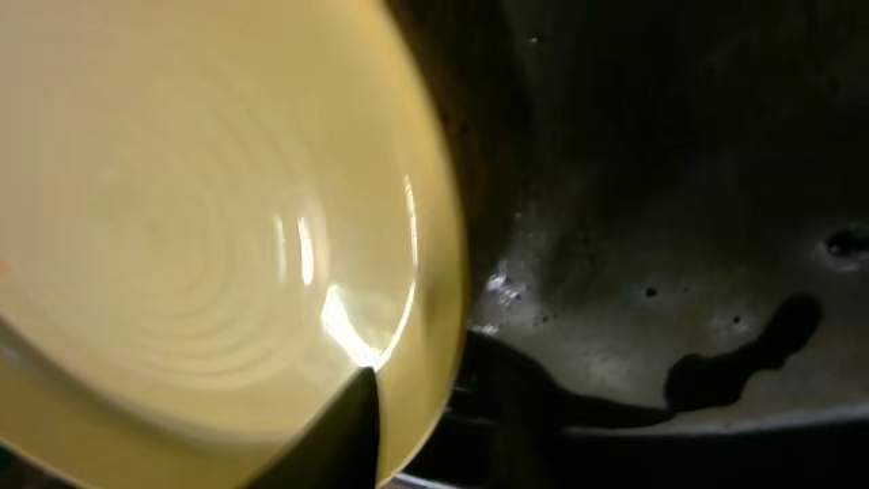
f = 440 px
finger-to-pale yellow plate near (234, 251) gap: 6.6 cm
